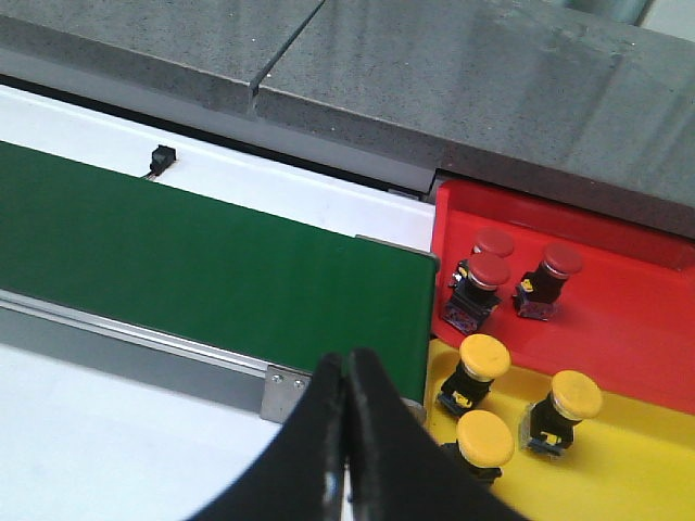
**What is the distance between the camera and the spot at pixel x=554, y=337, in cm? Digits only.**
52.3

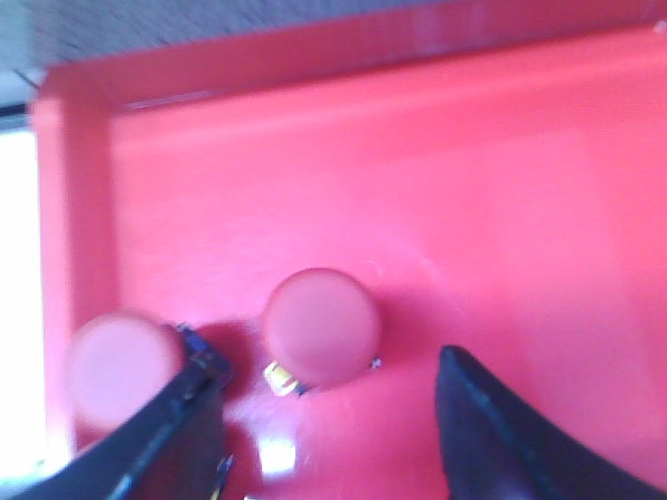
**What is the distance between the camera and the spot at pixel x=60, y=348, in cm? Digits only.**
22.0

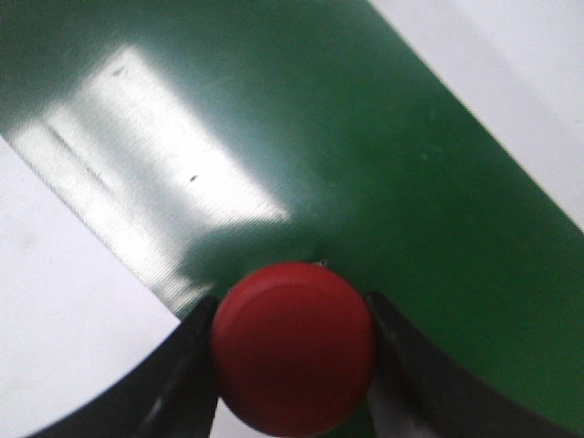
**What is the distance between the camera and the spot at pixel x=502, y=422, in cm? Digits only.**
6.3

